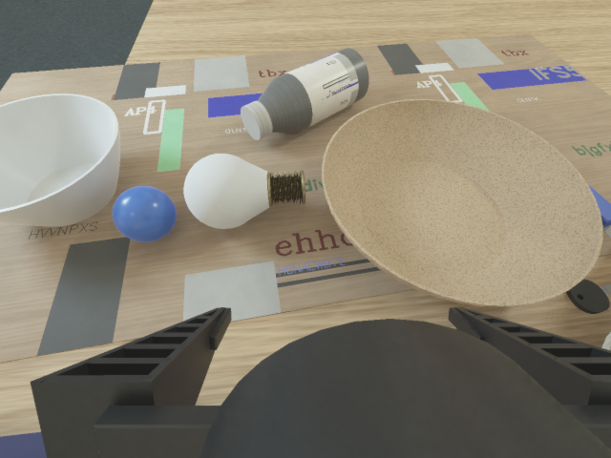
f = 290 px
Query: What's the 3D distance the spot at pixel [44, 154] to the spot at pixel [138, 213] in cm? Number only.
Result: 13.7
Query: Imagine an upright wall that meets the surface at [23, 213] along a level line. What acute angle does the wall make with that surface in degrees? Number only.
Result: 21
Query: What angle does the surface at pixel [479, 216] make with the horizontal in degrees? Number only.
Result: 0
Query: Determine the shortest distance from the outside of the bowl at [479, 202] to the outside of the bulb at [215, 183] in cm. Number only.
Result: 1.3
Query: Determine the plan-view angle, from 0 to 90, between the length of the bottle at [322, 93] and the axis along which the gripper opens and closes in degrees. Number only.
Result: 40
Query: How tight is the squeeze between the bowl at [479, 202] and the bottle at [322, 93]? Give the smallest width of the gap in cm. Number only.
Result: 4.4
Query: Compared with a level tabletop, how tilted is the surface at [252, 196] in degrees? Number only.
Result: 59
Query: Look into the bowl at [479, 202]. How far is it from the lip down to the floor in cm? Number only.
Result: 4.0
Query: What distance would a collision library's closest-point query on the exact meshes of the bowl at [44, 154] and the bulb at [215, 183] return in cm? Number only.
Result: 5.2
